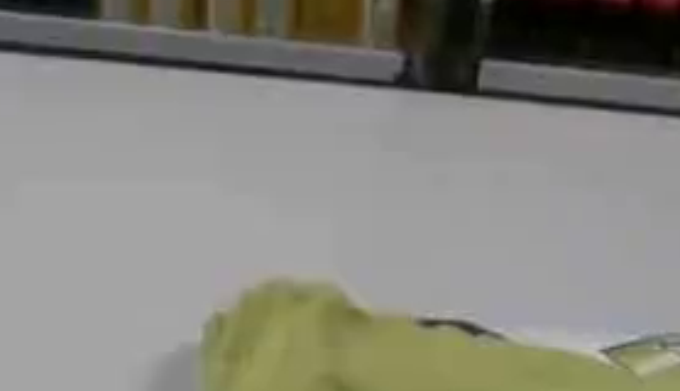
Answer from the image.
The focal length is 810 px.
How far is the surface at 103,167 from me, looking through this camera?
Around 425 millimetres.
How far back from the lens is the surface at 287,6?
Around 1138 millimetres.
How far is the surface at 421,32 from me, looking through this camera?
Around 1094 millimetres.
